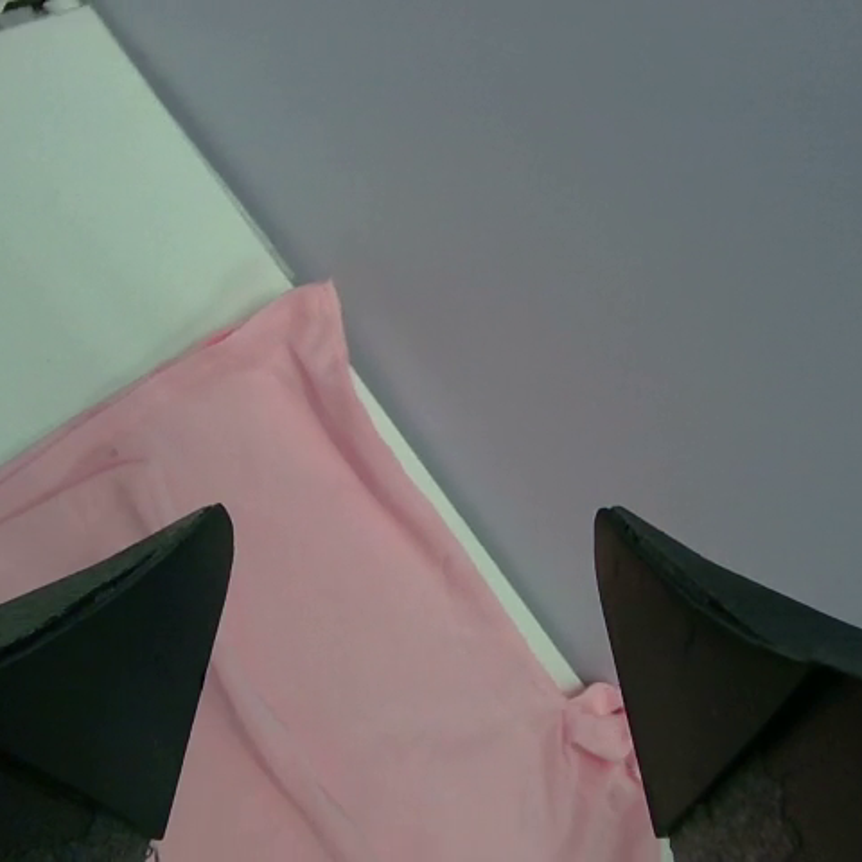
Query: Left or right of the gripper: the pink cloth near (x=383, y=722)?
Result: left
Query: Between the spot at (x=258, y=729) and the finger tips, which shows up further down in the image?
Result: the spot at (x=258, y=729)
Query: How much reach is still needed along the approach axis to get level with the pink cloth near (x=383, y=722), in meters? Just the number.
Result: 0.051
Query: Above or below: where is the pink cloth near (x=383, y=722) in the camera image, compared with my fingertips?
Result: below
